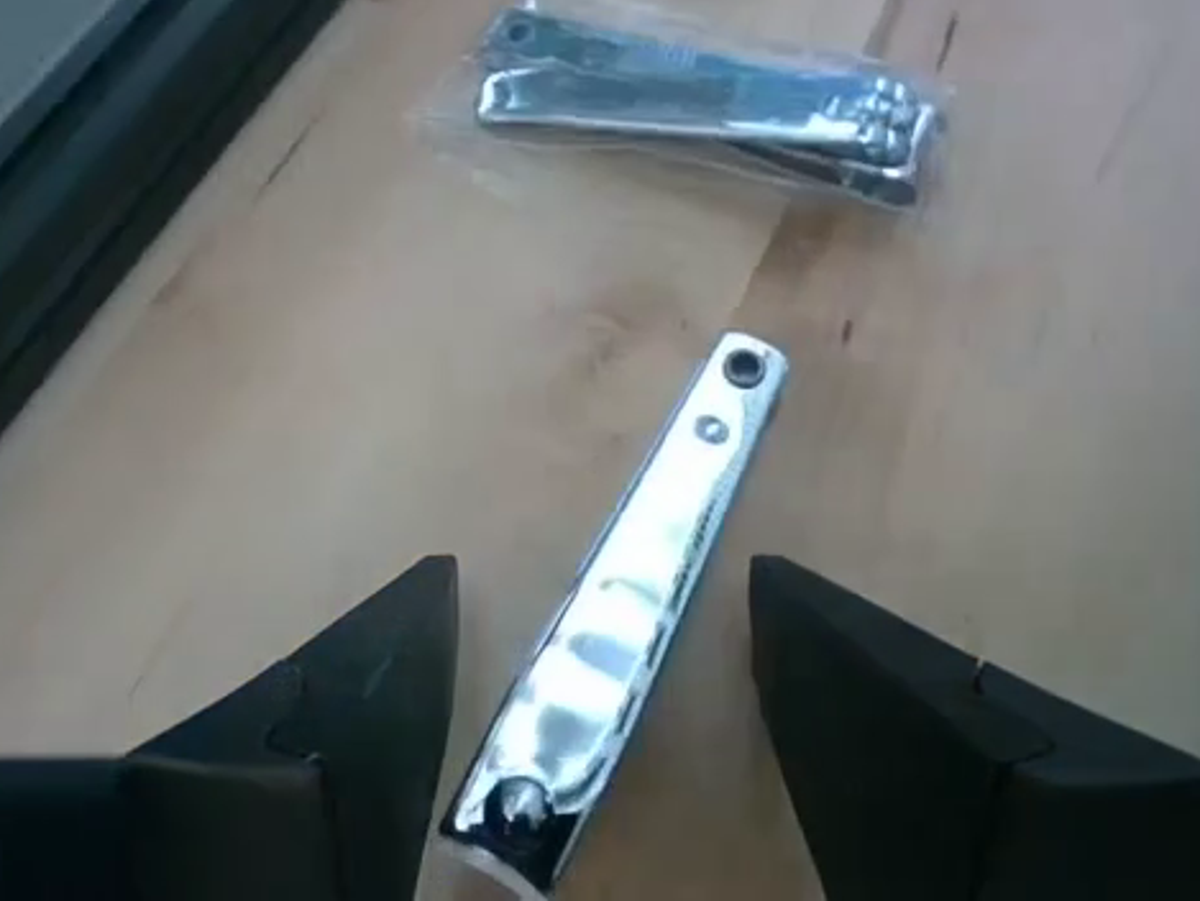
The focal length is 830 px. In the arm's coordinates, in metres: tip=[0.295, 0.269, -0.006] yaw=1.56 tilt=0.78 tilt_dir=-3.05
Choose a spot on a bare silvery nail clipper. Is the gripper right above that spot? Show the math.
Bare silvery nail clipper: at (643, 574)
Where the gripper would land: (616, 592)
Offset right in the picture ≈ 0.004 m
Offset up in the picture ≈ 0.002 m
Picture right, in the arm's axes = (cos(yaw), sin(yaw)) = (cos(1.56), sin(1.56)) = (0.011, 1.000)
Picture up, in the arm's axes = (-sin(yaw), cos(yaw)) = (-1.000, 0.011)
Move = offset right · picture right + offset up · picture up = 0.004 · (0.011, 1.000) + 0.002 · (-1.000, 0.011) = (-0.002, 0.004) m
New position = tip + move = (0.295, 0.269) + (-0.002, 0.004) = (0.293, 0.273) m
Length of the move = √((-0.002)² + 0.004²) = 0.004 m
Lined up (within 0.02 m)? 0.004 < 0.02, so yes
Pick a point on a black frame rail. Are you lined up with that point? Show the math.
Black frame rail: at (1, 213)
Where the gripper would land: (616, 592)
Offset right in the picture ≈ -0.089 m
Offset up in the picture ≈ 0.054 m
Picture right, in the arm's axes = (cos(yaw), sin(yaw)) = (cos(1.56), sin(1.56)) = (0.011, 1.000)
Picture up, in the arm's axes = (-sin(yaw), cos(yaw)) = (-1.000, 0.011)
Move = offset right · picture right + offset up · picture up = -0.089 · (0.011, 1.000) + 0.054 · (-1.000, 0.011) = (-0.055, -0.088) m
New position = tip + move = (0.295, 0.269) + (-0.055, -0.088) = (0.240, 0.181) m
Length of the move = √((-0.055)² + (-0.088)²) = 0.104 m
Lined up (within 0.02 m)? 0.104 ≥ 0.02, so no
